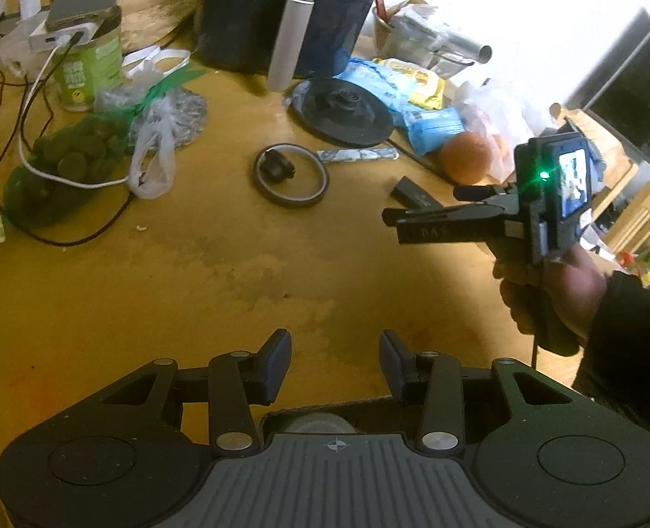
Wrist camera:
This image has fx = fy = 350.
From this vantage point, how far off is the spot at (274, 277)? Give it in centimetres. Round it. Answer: 32
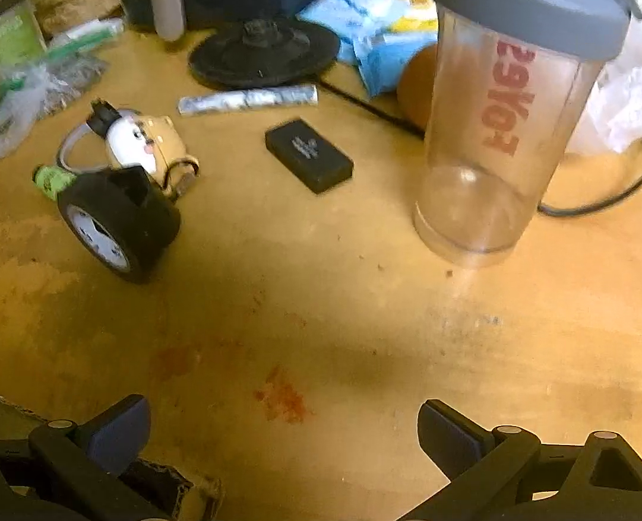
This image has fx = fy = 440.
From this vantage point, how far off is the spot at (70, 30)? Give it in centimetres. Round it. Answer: 52
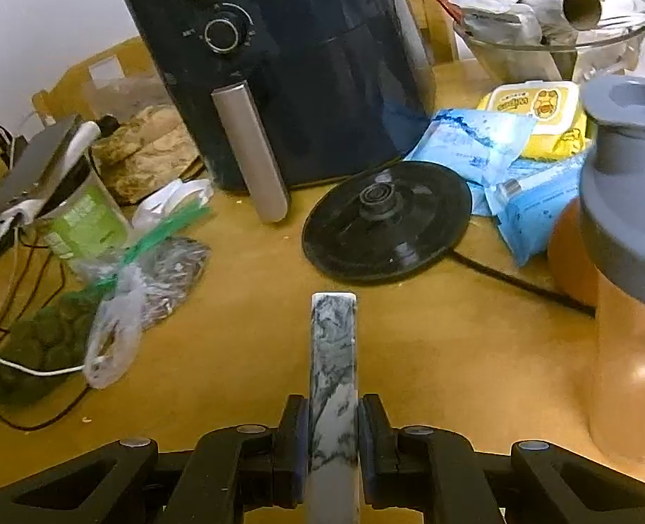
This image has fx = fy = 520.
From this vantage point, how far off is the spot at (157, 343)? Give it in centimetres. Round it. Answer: 46
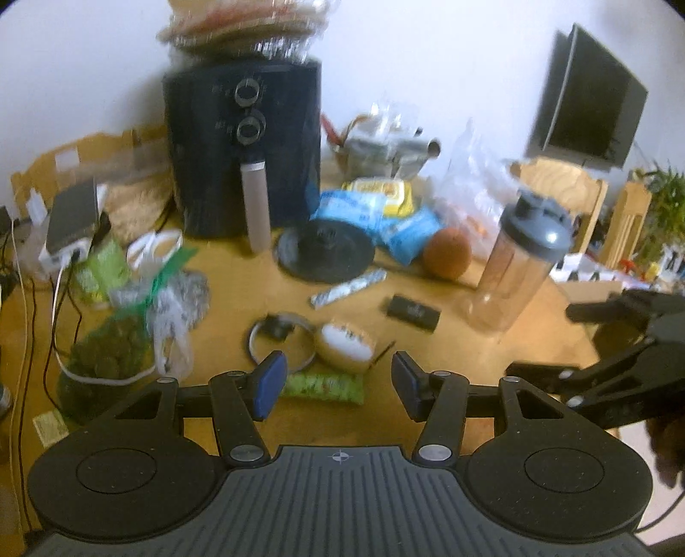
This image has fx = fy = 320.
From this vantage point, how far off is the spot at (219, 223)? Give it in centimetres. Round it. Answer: 48
